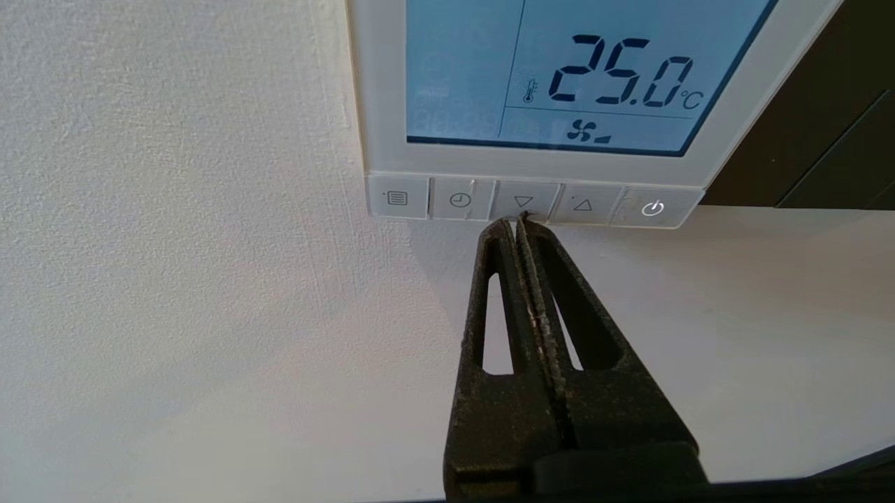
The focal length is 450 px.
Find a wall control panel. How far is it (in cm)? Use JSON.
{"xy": [559, 164], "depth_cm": 10.4}
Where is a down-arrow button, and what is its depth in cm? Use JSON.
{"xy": [524, 201], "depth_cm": 11.2}
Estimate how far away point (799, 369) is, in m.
0.240
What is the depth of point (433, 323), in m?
0.188
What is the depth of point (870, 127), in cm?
10.6
